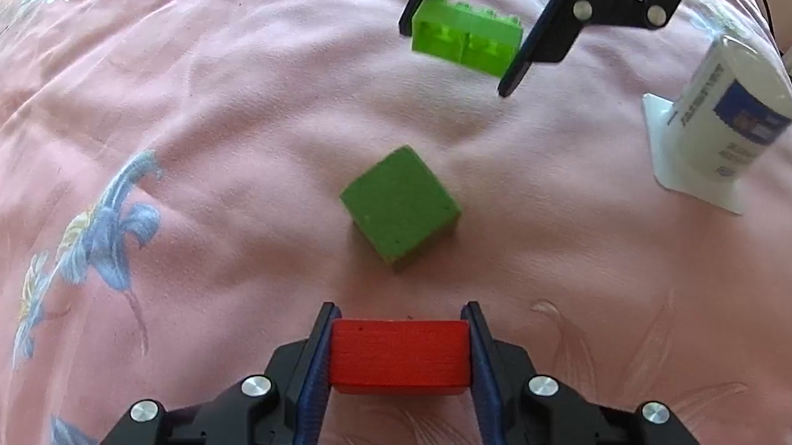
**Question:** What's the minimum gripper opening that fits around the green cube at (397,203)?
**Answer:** around 1.1 inches

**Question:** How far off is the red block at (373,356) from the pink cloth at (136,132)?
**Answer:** around 6.4 inches

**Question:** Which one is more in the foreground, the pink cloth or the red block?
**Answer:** the red block

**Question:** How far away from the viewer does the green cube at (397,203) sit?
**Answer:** around 4.8 inches

